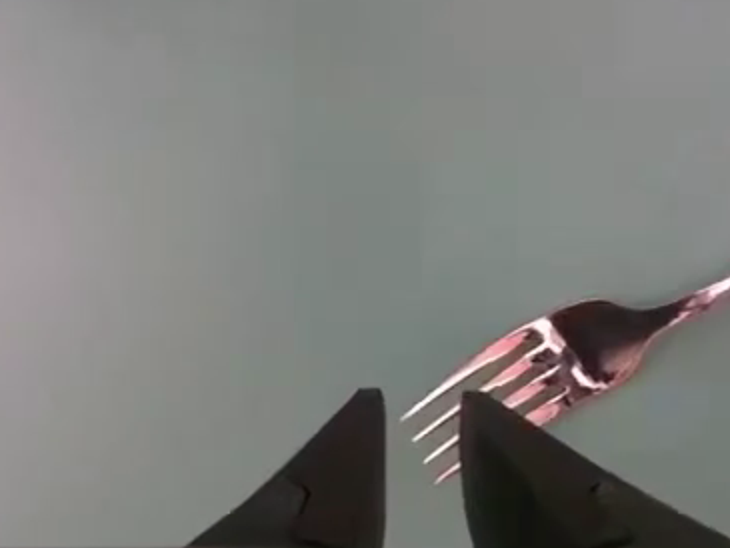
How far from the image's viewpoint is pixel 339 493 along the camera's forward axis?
0.222 feet

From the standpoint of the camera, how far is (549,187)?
0.461 feet

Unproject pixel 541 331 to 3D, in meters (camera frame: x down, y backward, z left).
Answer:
(0.012, -0.141, -0.038)

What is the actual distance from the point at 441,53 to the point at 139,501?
0.420 feet

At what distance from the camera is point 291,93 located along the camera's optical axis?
146 millimetres

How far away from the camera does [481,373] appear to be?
14.4 centimetres

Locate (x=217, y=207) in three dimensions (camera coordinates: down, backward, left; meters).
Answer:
(-0.015, -0.150, 0.034)

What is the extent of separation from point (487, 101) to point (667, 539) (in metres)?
0.103

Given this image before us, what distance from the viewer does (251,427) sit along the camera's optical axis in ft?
0.502

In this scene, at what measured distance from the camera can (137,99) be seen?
0.494 ft

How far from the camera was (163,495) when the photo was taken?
0.516 ft

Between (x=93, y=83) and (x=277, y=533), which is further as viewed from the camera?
(x=93, y=83)

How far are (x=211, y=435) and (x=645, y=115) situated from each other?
121mm

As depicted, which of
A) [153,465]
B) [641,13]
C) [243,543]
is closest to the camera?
[243,543]

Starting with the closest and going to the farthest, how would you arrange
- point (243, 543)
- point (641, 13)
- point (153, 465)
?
point (243, 543)
point (641, 13)
point (153, 465)

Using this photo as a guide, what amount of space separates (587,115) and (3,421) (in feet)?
0.516

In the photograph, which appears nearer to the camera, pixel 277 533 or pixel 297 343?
pixel 277 533

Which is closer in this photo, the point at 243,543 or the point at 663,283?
the point at 243,543

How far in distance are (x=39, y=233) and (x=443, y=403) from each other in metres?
0.105

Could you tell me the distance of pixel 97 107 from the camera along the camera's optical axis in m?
0.152

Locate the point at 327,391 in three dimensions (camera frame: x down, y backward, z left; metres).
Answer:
(0.027, -0.150, 0.009)

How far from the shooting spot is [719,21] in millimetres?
134

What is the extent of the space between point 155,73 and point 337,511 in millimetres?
119
